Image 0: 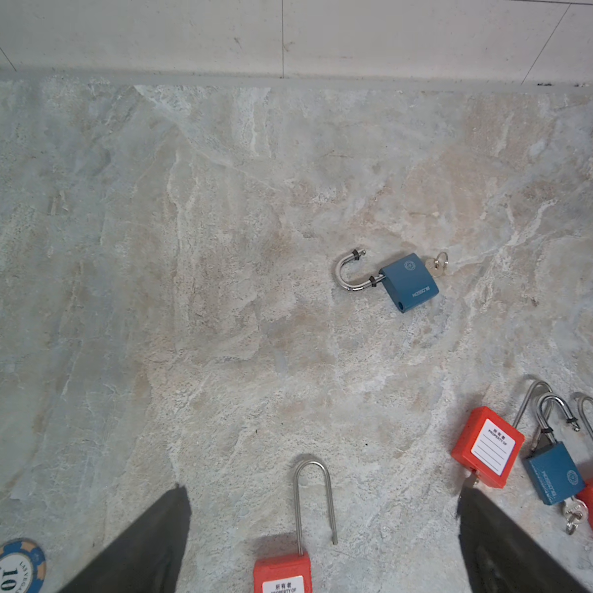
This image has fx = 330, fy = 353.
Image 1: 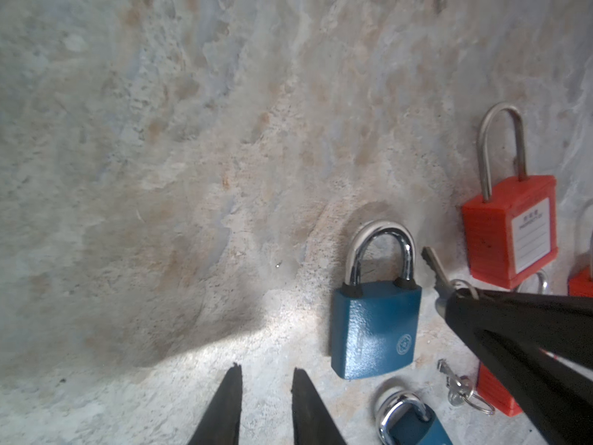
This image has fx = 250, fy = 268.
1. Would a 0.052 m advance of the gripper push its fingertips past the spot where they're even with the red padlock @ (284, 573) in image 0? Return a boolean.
false
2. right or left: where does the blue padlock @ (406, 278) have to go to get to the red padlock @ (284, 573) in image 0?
left
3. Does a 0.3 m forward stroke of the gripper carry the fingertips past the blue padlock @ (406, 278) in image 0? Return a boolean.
true
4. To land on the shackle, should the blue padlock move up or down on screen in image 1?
up
